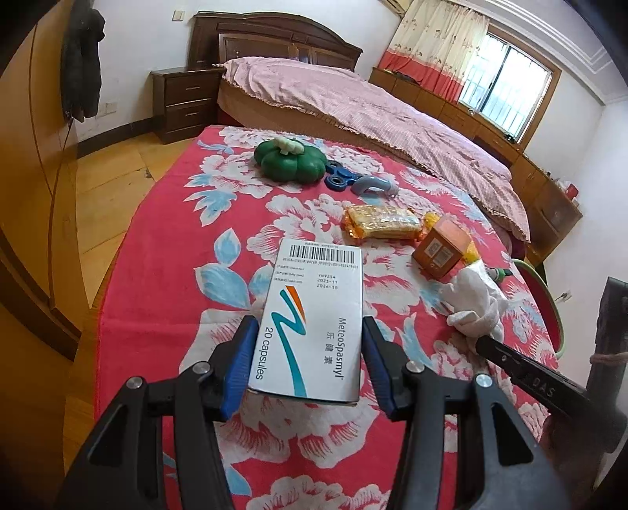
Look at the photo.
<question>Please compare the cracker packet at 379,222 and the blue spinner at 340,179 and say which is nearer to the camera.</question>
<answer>cracker packet</answer>
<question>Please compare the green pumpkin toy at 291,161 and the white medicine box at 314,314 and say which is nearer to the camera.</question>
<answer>white medicine box</answer>
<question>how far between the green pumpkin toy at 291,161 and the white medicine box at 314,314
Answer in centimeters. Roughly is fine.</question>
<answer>21</answer>
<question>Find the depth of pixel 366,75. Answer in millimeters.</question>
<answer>2636</answer>
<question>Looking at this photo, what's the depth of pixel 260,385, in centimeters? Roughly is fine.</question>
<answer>9</answer>
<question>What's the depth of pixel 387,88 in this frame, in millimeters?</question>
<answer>2616</answer>
